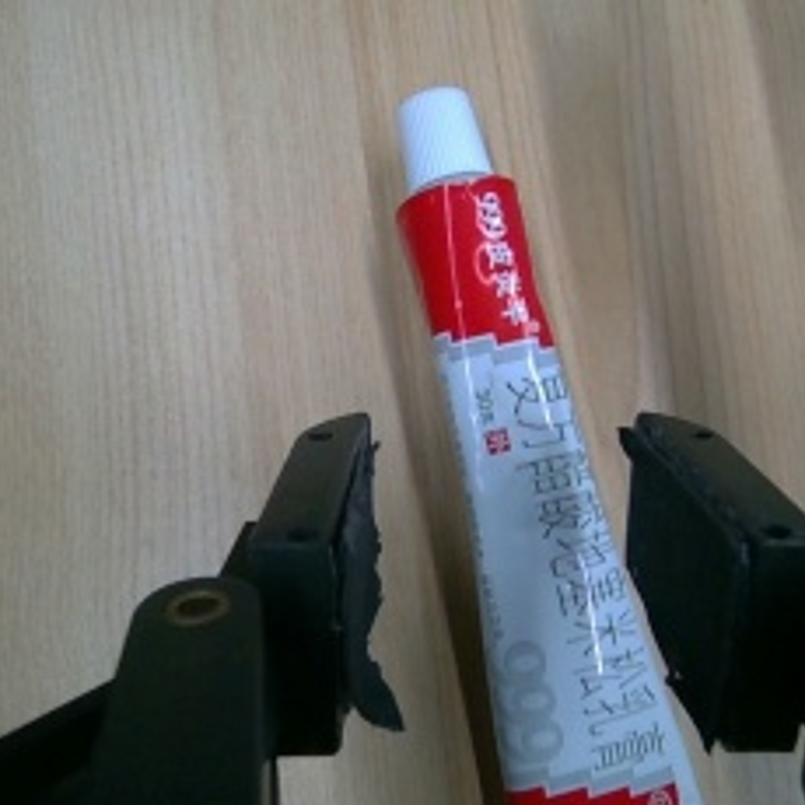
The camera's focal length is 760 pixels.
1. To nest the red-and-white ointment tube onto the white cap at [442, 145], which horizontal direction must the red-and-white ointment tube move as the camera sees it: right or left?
left
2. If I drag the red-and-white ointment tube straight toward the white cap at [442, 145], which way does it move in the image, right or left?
left
